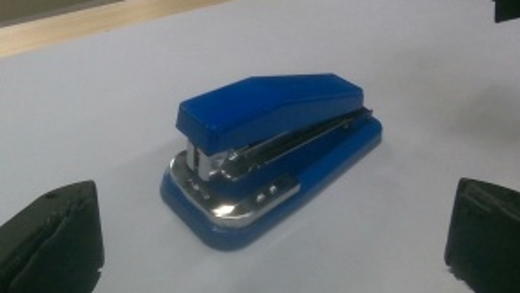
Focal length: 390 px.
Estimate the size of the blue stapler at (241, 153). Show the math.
Real size: about 11.5 cm
Endpoints: (170, 205), (342, 80)
Size in pixels = sqrt((342 - 170)^2 + (205 - 80)^2) = 213 px
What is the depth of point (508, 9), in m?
0.23
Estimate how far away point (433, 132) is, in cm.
24.8
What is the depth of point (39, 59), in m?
0.28
